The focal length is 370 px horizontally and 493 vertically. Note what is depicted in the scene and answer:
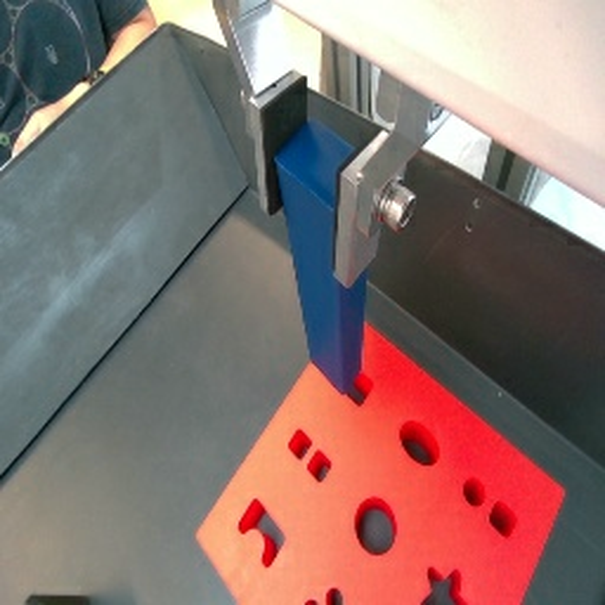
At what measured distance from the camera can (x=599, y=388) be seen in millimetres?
314

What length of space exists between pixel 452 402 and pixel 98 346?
438 mm

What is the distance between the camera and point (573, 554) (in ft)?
1.066

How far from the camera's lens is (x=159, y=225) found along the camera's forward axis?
1.714 feet

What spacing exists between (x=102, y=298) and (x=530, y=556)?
0.514 metres

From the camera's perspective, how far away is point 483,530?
30.0 centimetres

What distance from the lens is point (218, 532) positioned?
33.7cm

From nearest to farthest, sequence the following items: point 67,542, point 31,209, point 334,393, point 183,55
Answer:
1. point 334,393
2. point 67,542
3. point 31,209
4. point 183,55

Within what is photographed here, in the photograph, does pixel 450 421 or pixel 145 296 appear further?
pixel 145 296

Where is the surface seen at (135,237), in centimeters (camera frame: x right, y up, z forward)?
(-22.2, 6.8, 51.1)

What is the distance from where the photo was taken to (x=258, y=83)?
0.396ft

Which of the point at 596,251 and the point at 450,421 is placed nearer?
the point at 596,251

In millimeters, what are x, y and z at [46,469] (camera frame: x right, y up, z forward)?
(-307, -154, 449)

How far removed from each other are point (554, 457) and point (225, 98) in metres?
0.499

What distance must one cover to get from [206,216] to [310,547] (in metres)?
0.371

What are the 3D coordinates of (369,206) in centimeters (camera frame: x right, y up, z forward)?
(2.2, 2.1, 10.9)

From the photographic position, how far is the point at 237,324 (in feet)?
1.572

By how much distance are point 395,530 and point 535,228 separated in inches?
8.83

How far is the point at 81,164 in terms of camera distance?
0.488 m

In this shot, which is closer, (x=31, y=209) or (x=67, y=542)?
(x=67, y=542)

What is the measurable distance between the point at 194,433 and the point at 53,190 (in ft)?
0.992

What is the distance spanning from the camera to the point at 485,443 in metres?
0.326

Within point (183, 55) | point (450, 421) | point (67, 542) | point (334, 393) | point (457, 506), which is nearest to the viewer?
point (457, 506)
